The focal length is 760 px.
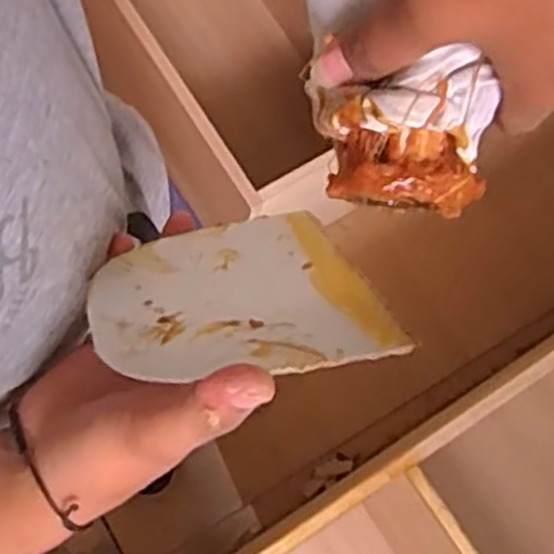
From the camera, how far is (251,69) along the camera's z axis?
4.794ft

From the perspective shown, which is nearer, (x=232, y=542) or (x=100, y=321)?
(x=100, y=321)

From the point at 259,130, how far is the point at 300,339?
1.204 m

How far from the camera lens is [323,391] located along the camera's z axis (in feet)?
4.363

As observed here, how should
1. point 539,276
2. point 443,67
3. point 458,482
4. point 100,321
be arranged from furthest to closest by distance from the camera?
point 539,276, point 458,482, point 100,321, point 443,67

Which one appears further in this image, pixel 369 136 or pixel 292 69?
pixel 292 69

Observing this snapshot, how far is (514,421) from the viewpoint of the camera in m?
1.334

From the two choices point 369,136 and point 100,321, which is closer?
point 369,136

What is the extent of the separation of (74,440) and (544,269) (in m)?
1.290

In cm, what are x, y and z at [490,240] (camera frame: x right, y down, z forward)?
(39.7, -6.9, 144.0)

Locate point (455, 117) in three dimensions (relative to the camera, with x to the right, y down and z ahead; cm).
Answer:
(6.3, -5.7, 27.3)

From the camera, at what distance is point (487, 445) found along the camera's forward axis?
51.23 inches

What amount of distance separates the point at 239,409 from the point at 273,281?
0.283ft

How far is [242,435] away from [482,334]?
1.540 feet

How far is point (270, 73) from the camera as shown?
145.9cm

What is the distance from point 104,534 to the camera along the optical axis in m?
1.223

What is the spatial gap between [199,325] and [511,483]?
112.1cm

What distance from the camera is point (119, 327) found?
1.038ft

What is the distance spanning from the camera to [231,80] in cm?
146.5

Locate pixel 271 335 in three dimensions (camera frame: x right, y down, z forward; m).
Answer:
(-0.002, 0.023, 0.301)

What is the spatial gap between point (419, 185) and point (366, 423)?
108.6 cm

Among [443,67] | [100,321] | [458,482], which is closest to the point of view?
[443,67]

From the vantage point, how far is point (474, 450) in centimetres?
129.1
